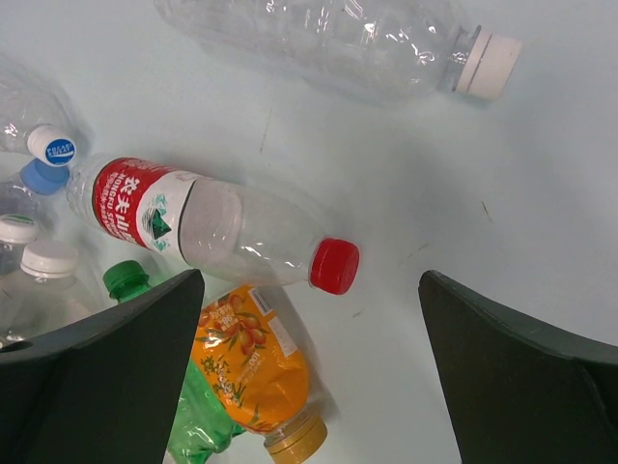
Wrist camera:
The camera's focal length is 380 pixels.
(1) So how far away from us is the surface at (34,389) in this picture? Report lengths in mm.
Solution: 62 mm
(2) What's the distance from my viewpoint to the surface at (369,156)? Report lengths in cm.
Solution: 23.5 cm
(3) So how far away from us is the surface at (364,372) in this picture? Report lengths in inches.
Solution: 9.7 in
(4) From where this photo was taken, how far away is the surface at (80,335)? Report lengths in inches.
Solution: 3.3 in
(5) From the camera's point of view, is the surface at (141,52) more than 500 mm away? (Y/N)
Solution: N
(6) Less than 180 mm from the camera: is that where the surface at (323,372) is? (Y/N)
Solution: N
